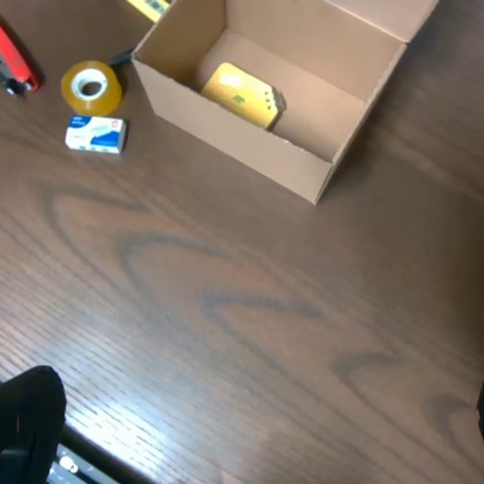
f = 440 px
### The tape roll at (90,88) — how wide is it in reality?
~0.06 metres

